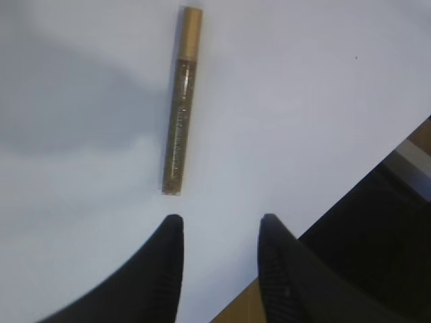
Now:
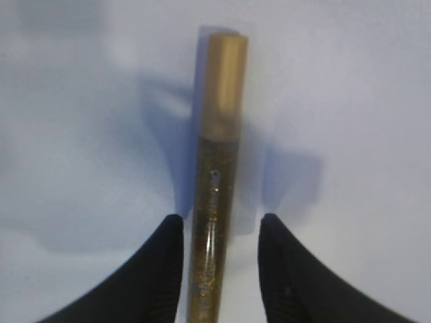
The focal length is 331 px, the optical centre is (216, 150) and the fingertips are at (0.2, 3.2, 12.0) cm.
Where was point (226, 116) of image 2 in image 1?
[191, 47]
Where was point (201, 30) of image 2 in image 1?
[179, 7]
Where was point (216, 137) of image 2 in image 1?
[186, 58]
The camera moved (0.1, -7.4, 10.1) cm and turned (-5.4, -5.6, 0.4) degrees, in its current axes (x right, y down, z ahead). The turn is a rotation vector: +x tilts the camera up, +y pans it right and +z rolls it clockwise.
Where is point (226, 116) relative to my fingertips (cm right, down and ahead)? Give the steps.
In image 1: (191, 47)
Lens distortion: small
With the camera's turn undone = (191, 47) rotated by (5.4, 5.6, -0.4) degrees = (222, 12)
Disparity in y = 12 - 116 = -104 px
Pixels from centre = 12 - 150 = -138 px
Depth = (focal length · move down - pixels from centre · move ahead) / disparity = (331 · (-7.4) - (-138) · 10.1) / (-104) = (-2449.4 - (-1393.8)) / (-104) = -1055.6 / (-104) = 10.1 cm
Right of the camera = (x - centre x) · depth / focal length = (226 - 216) · 10.1 / 331 = 0.3 cm
Down from the camera = (y - centre y) · depth / focal length = (116 - 150) · 10.1 / 331 = -1.0 cm
Offset = (right, down, depth) - fingertips = (0.3, -1.0, 10.1) - (0.2, 3.2, 12.0) = (0.1, -4.2, -1.9) cm
Between the fingers? no
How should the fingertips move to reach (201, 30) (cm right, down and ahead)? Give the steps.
In image 1: (179, 7)
Lens distortion: small
With the camera's turn undone = (179, 7) rotated by (5.4, 5.6, -0.4) degrees = (209, -30)
Disparity in y = -30 - 30 = -60 px
Pixels from centre = -30 - 150 = -180 px
Depth = (focal length · move down - pixels from centre · move ahead) / disparity = (331 · (-7.4) - (-180) · 10.1) / (-60) = (-2449.4 - (-1818)) / (-60) = -631.4 / (-60) = 10.5 cm
Right of the camera = (x - centre x) · depth / focal length = (201 - 216) · 10.5 / 331 = -0.5 cm
Down from the camera = (y - centre y) · depth / focal length = (30 - 150) · 10.5 / 331 = -3.8 cm
Offset = (right, down, depth) - fingertips = (-0.5, -3.8, 10.5) - (0.2, 3.2, 12.0) = (-0.7, -7.0, -1.5) cm
Between the fingers? no
